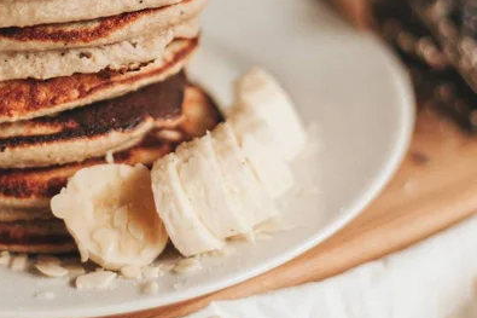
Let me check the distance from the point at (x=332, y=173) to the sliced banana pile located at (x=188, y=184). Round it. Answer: approx. 7 cm
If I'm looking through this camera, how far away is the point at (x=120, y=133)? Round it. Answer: approx. 40 cm
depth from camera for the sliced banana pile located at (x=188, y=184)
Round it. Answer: approx. 39 cm
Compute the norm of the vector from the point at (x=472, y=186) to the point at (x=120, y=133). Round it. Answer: approx. 13 cm
